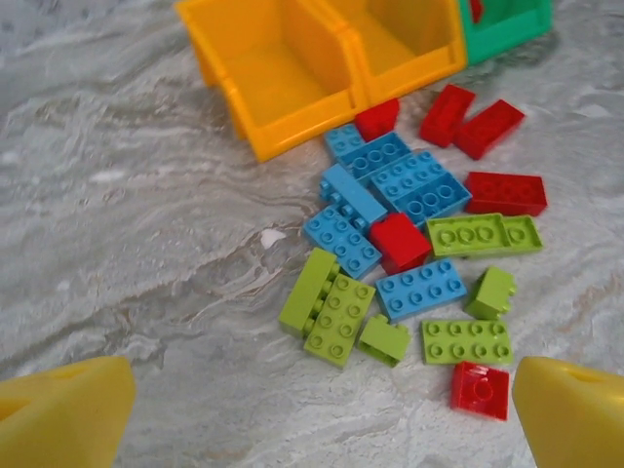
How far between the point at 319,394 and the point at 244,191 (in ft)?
0.628

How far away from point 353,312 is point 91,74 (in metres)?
0.413

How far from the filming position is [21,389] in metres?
0.073

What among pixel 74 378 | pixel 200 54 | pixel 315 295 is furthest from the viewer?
pixel 200 54

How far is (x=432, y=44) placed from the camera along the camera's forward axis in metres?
0.412

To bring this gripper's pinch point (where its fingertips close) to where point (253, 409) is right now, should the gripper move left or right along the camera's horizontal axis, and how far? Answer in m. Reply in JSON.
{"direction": "left", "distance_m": 0.047}

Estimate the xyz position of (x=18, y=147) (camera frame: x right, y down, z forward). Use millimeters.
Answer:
(-311, -90, 393)

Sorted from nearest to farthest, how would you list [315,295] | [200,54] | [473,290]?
1. [315,295]
2. [473,290]
3. [200,54]

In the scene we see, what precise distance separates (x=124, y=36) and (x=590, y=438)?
57.7cm

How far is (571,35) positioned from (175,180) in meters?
0.493

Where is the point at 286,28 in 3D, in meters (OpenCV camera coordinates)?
(-0.034, -0.231, 0.426)

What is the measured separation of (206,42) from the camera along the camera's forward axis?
345 mm

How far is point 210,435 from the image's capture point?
0.266 metres

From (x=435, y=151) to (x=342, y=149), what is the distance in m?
0.097

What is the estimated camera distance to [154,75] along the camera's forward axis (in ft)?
1.445

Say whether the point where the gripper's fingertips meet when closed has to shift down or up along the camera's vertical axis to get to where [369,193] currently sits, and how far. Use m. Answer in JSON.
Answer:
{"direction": "up", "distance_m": 0.069}

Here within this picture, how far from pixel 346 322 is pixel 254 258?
9.8 centimetres

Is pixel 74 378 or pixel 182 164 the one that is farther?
pixel 182 164

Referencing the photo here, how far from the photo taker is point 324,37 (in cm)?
36.2

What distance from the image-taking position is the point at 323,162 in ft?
1.233

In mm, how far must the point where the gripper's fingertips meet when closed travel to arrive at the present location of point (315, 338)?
188

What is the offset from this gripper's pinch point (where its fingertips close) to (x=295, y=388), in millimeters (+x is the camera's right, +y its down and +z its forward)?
(-17, 78, 186)

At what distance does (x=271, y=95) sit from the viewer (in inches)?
16.37

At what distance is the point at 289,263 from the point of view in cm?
32.6

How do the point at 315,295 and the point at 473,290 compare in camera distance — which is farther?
the point at 473,290

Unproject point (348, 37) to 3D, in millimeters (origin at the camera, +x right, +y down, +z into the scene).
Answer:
(29, -178, 343)

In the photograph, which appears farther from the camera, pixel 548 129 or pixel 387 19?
pixel 387 19
